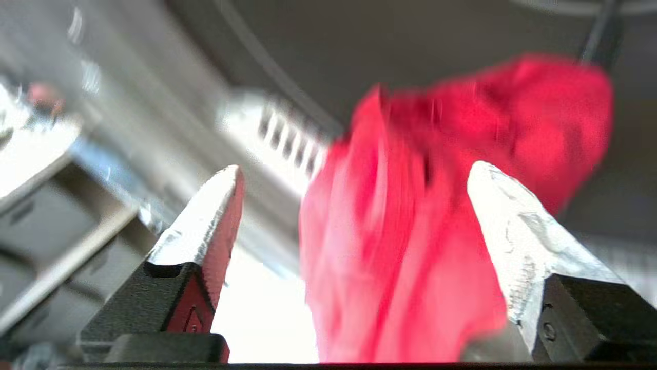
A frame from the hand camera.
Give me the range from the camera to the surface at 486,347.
Maybe 22cm.
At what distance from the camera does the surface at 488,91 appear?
Depth: 26cm.
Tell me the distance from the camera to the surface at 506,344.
I'd say 21cm.
